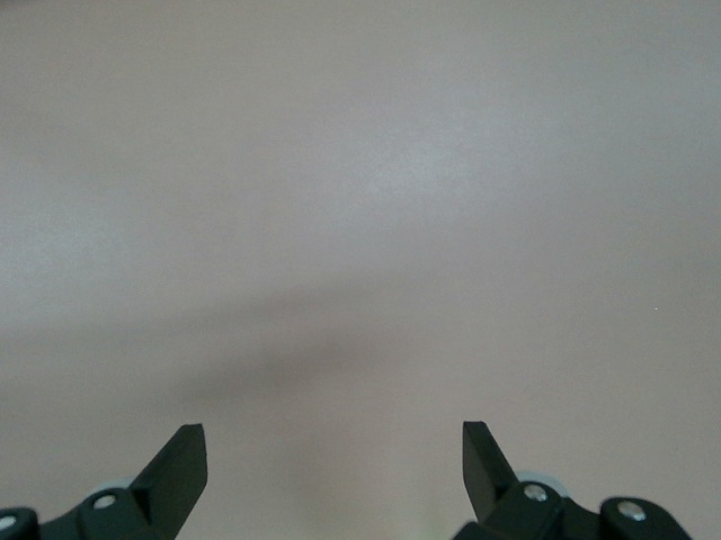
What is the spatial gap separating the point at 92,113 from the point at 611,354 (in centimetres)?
81.4

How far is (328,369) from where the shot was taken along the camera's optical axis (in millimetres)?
641

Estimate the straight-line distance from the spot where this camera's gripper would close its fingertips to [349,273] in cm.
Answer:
46.2

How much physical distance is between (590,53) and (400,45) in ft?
0.843

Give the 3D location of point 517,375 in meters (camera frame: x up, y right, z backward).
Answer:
(-0.152, 0.227, -0.639)

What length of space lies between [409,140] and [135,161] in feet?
1.257

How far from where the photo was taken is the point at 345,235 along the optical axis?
2.022 ft

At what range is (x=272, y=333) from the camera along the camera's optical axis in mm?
635

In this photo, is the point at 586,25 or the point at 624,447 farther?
the point at 624,447

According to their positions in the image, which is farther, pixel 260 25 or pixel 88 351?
pixel 88 351

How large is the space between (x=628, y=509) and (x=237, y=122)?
0.611 metres

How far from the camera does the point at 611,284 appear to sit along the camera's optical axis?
24.45 inches

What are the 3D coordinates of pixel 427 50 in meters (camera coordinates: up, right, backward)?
(0.299, 0.087, -0.584)

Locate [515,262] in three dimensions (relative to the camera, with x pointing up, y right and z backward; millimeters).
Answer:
(13, 216, -619)

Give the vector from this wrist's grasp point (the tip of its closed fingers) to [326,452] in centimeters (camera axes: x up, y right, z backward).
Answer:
(-21.4, -4.5, -49.3)

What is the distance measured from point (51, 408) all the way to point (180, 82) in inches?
20.48

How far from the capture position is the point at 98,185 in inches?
24.03

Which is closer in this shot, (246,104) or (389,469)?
(246,104)

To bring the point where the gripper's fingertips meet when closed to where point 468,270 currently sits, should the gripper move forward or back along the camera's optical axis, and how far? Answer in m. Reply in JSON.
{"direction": "forward", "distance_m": 0.457}

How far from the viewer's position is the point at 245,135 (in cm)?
60.0

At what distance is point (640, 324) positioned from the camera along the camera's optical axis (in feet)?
2.060

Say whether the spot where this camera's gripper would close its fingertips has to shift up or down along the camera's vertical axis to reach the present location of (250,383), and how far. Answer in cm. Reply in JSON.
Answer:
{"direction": "down", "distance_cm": 10.5}

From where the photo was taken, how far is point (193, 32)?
1.917ft

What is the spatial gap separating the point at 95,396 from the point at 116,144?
0.373 metres

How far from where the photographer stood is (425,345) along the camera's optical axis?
634 mm
